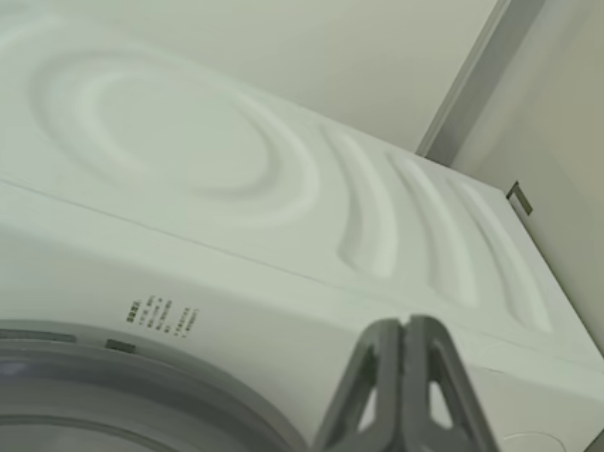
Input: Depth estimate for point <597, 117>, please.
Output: Roughly 0.815 m.
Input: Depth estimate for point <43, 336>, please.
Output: Roughly 0.515 m.
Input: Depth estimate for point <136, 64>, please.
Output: Roughly 0.713 m.
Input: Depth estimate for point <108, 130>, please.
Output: Roughly 0.593 m.
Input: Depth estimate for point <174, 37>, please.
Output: Roughly 1.007 m.
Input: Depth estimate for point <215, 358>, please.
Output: Roughly 0.527 m.
